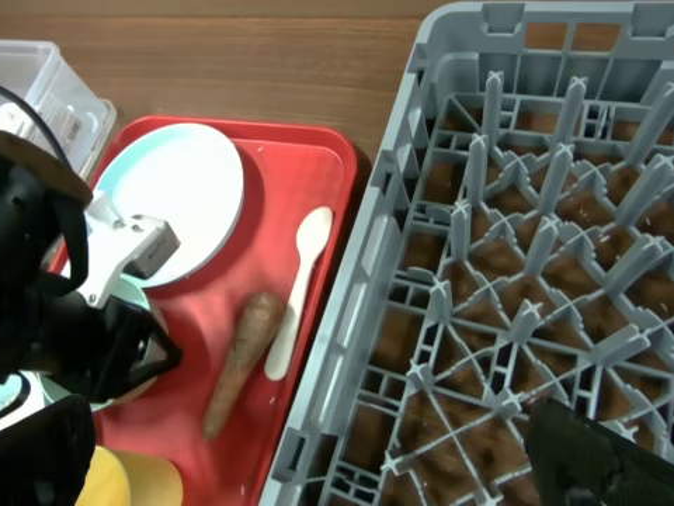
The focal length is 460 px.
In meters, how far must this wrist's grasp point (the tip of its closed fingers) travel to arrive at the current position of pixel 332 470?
0.26

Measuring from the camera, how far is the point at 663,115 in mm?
320

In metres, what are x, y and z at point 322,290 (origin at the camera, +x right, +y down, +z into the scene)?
(-0.013, 0.031, 0.379)

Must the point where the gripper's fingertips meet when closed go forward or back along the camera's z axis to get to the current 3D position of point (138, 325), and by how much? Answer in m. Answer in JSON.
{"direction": "forward", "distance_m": 0.198}

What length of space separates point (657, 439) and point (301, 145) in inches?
14.27

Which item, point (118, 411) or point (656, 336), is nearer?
point (656, 336)

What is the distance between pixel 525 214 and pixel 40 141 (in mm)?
476

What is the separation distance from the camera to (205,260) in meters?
0.42

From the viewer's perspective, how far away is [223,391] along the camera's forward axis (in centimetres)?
36.1

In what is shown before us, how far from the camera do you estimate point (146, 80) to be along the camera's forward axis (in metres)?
0.56

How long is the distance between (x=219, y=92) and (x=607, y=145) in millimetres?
393

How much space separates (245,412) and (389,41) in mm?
394

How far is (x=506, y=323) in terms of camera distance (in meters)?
0.34

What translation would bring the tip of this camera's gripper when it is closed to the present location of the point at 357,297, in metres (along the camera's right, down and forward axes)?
(0.019, -0.005, 0.218)

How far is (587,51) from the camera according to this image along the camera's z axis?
1.183 ft

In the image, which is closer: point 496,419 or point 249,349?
point 496,419

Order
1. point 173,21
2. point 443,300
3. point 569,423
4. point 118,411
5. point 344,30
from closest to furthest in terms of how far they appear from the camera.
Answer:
point 569,423 → point 443,300 → point 118,411 → point 344,30 → point 173,21

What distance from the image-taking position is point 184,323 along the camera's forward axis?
1.352 ft

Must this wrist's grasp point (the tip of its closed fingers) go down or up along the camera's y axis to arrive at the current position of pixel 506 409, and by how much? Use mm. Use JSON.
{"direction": "down", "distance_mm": 67}

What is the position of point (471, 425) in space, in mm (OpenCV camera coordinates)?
(92, 118, 317)

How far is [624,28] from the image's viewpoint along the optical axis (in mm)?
320

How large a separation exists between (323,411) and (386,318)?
10.3cm

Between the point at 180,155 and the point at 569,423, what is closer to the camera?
the point at 569,423

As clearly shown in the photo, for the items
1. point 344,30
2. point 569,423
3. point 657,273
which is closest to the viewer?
point 569,423

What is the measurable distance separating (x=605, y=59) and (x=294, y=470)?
361mm

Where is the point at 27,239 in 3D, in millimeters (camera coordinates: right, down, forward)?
(-152, -7, 213)

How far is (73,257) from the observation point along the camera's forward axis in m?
0.24
